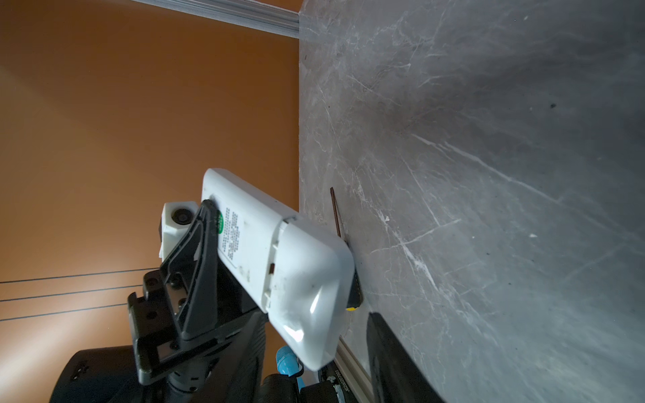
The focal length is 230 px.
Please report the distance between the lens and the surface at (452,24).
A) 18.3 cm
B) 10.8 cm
A) 18.3 cm

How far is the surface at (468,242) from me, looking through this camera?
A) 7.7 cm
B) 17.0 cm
B) 17.0 cm

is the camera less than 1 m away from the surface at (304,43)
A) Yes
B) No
A) Yes

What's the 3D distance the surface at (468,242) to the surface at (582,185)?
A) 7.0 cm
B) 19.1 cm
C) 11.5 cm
A) 7.0 cm

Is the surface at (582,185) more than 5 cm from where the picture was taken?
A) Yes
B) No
A) Yes

